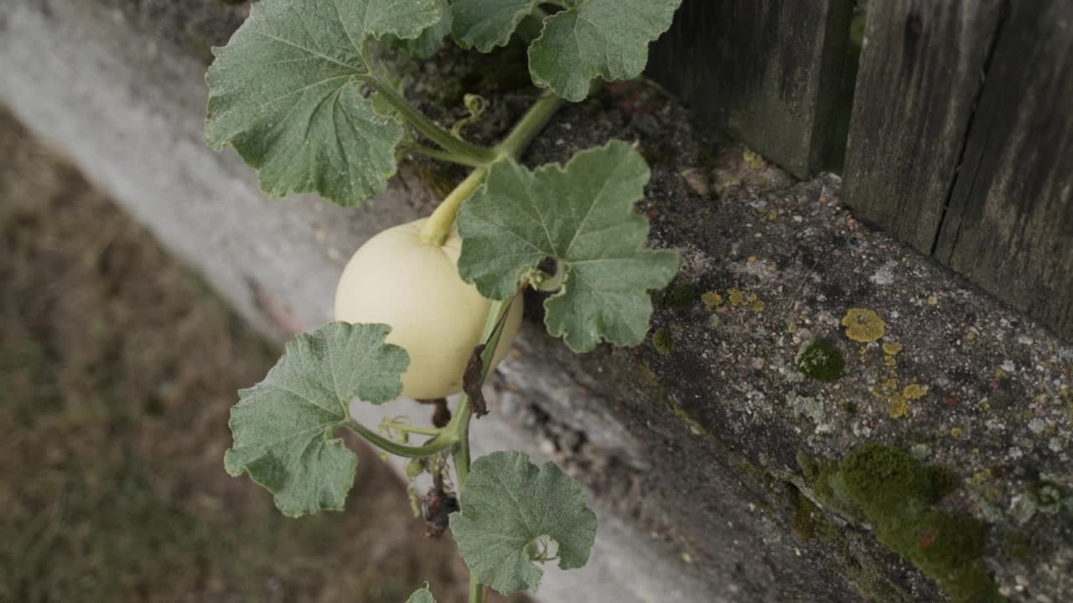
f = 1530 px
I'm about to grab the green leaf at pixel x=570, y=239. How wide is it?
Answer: Close to 5.0 inches.
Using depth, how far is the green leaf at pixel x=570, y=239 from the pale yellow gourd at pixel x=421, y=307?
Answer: Close to 6.1 inches.
